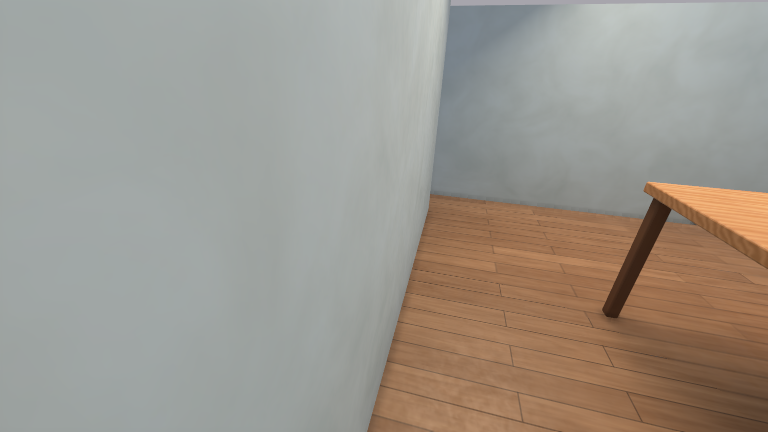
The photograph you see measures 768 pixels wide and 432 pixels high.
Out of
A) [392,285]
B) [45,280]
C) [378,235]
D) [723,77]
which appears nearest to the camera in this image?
[45,280]

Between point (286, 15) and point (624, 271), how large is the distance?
72.91 inches

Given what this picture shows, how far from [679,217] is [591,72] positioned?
160.1 centimetres

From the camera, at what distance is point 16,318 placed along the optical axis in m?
0.12

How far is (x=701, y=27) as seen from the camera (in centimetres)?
216.8

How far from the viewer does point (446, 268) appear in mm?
1965

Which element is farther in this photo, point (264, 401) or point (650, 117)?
point (650, 117)

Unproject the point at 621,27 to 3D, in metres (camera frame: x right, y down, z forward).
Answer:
(1.840, -1.460, 2.274)

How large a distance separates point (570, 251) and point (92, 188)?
8.539 ft

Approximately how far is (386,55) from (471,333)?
1327mm

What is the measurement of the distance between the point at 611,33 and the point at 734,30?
2.577ft

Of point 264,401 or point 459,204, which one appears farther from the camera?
point 459,204

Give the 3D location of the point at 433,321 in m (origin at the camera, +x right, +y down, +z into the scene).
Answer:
(0.259, 0.551, 1.534)

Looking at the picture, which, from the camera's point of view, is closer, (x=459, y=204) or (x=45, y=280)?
(x=45, y=280)

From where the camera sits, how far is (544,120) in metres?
2.66

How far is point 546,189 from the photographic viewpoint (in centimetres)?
289.9

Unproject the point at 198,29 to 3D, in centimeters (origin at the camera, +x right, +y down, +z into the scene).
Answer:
(-11.9, -12.0, 18.8)

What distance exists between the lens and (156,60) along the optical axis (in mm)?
165

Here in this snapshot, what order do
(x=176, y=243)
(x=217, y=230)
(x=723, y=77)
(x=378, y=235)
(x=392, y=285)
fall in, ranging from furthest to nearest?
(x=723, y=77) > (x=392, y=285) > (x=378, y=235) > (x=217, y=230) > (x=176, y=243)

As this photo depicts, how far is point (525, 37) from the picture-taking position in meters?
2.44

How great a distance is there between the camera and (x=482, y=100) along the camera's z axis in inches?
106.78

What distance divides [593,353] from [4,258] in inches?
71.61

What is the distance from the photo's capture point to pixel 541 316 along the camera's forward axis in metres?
1.59
